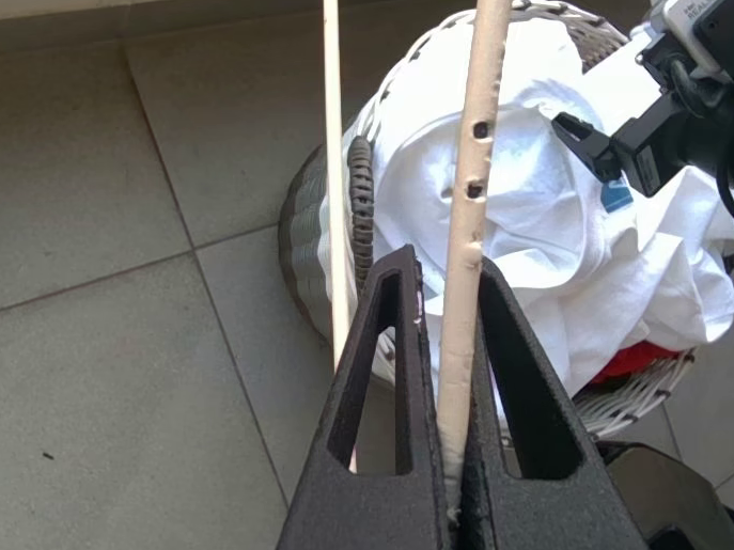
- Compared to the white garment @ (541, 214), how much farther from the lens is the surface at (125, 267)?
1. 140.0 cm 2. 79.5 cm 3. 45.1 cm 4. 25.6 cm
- 4
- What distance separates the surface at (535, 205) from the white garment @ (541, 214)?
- 0.7 cm
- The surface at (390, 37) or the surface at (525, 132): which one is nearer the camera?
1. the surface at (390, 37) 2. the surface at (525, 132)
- 2
